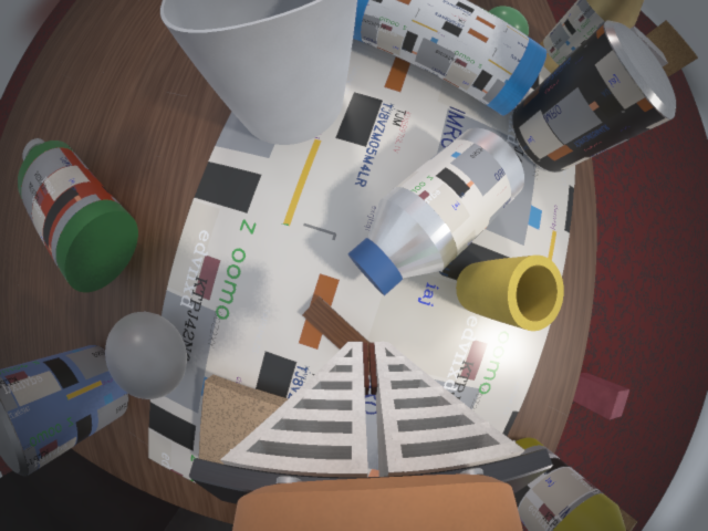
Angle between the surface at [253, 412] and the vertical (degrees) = 90
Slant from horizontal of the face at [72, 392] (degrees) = 90
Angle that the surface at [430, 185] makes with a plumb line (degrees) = 59
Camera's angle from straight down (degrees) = 3
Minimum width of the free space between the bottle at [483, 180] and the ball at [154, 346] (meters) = 0.116
